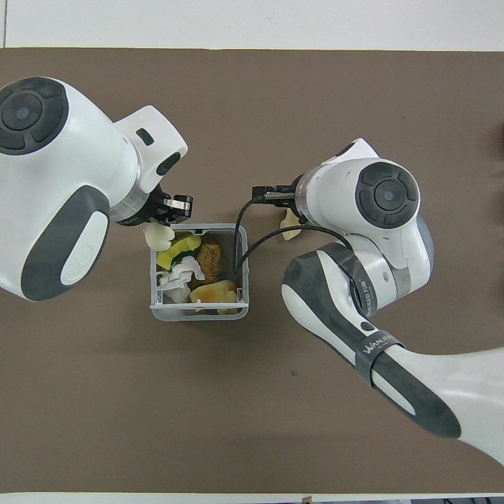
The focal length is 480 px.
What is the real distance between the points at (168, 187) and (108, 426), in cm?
43.1
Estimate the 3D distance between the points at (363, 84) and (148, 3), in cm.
43.5
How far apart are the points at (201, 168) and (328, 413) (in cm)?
48.5
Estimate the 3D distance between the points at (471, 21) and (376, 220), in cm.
65.4
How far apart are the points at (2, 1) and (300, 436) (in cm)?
97.1
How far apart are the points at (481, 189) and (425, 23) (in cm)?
33.2
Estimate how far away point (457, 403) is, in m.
0.423
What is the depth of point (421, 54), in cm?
89.1
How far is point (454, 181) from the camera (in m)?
0.873
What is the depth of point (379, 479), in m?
0.814
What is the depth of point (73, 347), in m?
0.843
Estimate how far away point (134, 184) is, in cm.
46.9
